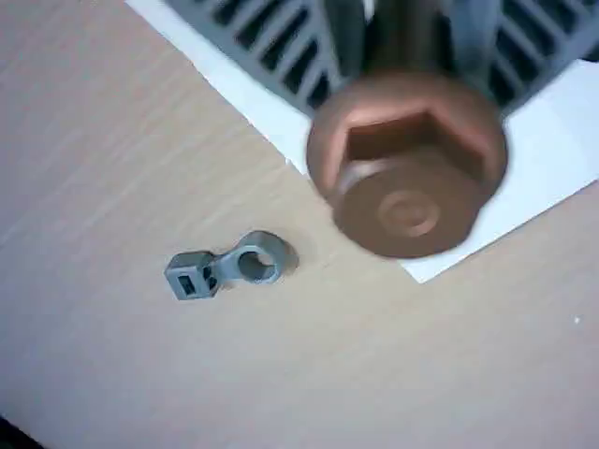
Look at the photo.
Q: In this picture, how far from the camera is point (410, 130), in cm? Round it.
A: 7 cm.
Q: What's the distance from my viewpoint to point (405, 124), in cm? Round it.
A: 7 cm.
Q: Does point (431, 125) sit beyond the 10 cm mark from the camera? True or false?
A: False.
